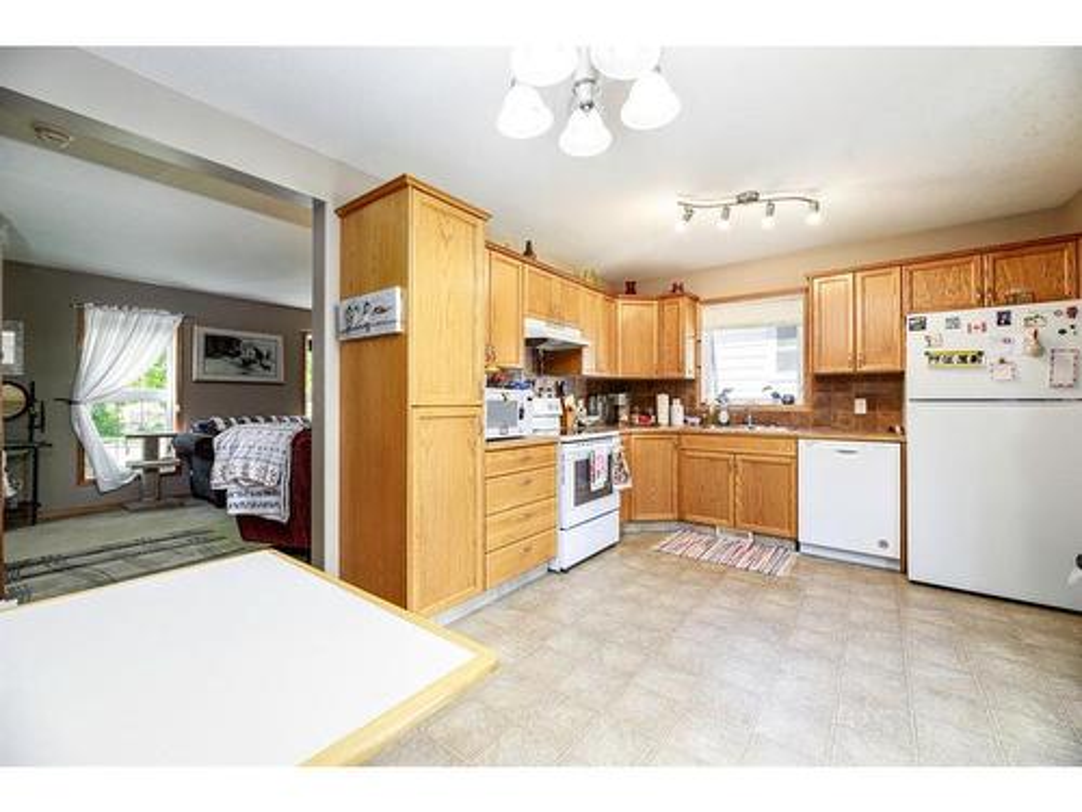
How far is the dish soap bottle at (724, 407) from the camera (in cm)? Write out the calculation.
Endpoints: (725, 387), (723, 426)
Actual span ≈ 35.6 cm
Span in the image = √((725 - 723)² + (426 - 387)²) = 39 px
Focal length ≈ 460 px
Depth = focal length · actual span / span in the image = 460 · 35.6 / 39 = 419.9 cm
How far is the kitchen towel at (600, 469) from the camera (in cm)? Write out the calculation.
Endpoints: (598, 448), (598, 490)
Actual span ≈ 30.2 cm
Span in the image = 490 - 448 = 42 px
Depth = focal length · actual span / span in the image = 460 · 30.2 / 42 = 330.8 cm
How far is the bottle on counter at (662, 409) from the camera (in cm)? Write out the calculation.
Endpoints: (662, 393), (662, 426)
Actual span ≈ 32.4 cm
Span in the image = 426 - 393 = 33 px
Depth = focal length · actual span / span in the image = 460 · 32.4 / 33 = 451.6 cm
